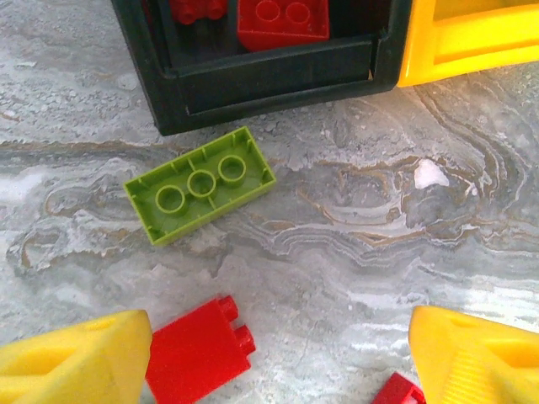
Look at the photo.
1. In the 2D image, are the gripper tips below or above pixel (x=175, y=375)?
In the 2D image, the gripper tips are above pixel (x=175, y=375).
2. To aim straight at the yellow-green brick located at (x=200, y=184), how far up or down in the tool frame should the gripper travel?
10 mm up.
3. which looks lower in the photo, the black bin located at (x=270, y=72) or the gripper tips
In the photo, the gripper tips appear lower than the black bin located at (x=270, y=72).
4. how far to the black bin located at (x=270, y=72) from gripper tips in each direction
About 4 mm left, 60 mm up and 92 mm forward.
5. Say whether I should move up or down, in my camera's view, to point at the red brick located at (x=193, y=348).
Go down to aim at the red brick located at (x=193, y=348).
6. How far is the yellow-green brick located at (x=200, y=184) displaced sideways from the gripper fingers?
My estimate is 38 mm left.
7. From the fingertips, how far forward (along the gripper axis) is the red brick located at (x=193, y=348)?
I'd say 25 mm.
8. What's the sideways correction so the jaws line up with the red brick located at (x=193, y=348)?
34 mm left.
